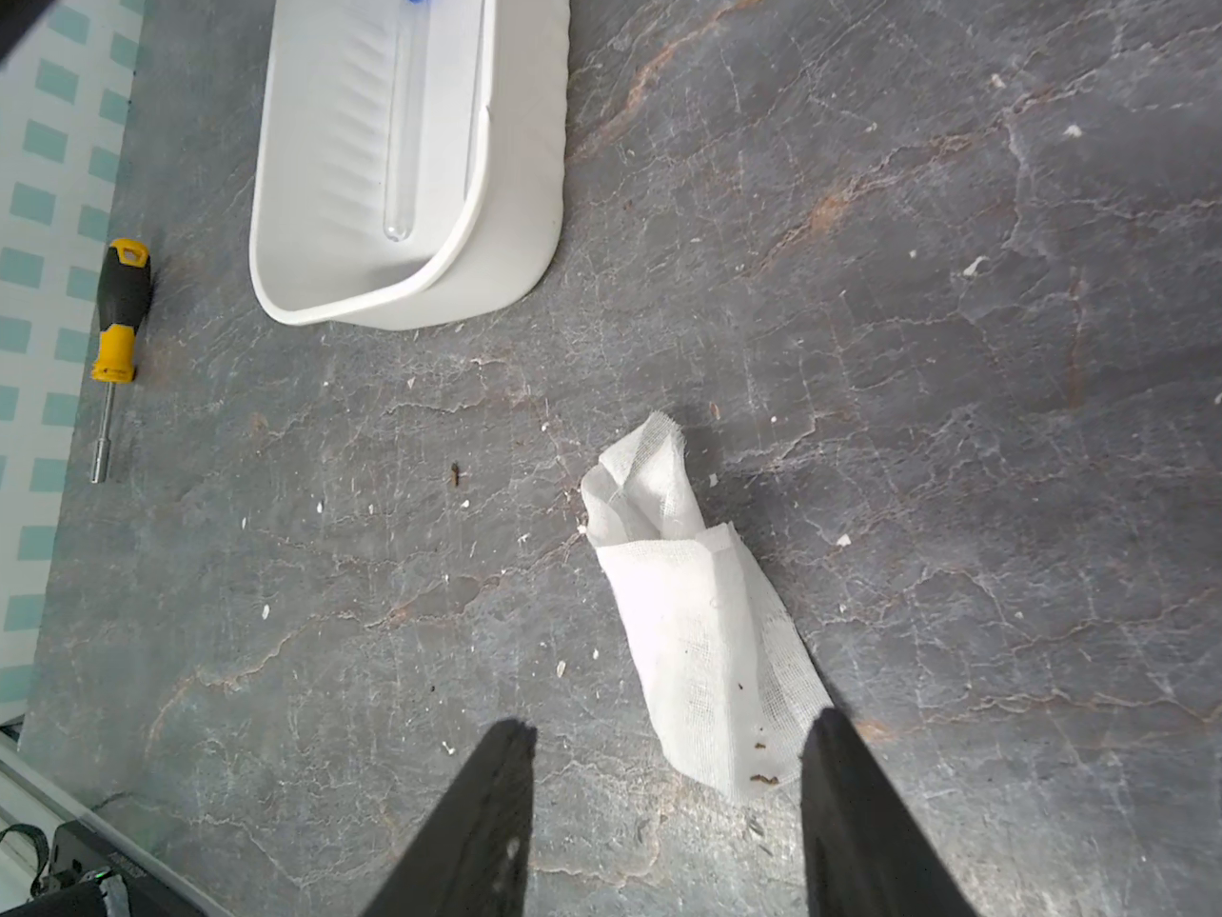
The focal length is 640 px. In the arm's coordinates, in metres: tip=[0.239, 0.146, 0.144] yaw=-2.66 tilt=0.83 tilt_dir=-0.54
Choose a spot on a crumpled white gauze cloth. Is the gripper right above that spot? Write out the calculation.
Crumpled white gauze cloth: at (688, 606)
Where the gripper would land: (869, 657)
Offset right in the image ~ -0.047 m
Offset up in the image ~ 0.016 m
Image right, in the arm's axes = (cos(yaw), sin(yaw)) = (cos(-2.66), sin(-2.66)) = (-0.886, -0.463)
Image up, in the arm's axes = (-sin(yaw), cos(yaw)) = (0.463, -0.886)
Move = offset right * image right + offset up * image up = -0.047 * (-0.886, -0.463) + 0.016 * (0.463, -0.886) = (0.049, 0.008) m
Goal = tip + move = (0.239, 0.146) + (0.049, 0.008) = (0.288, 0.154) m
Length of the move = sqrt(0.049**2 + 0.008**2) = 0.050 m
Lined up (within 0.02 m)? 0.050 >= 0.02, so no
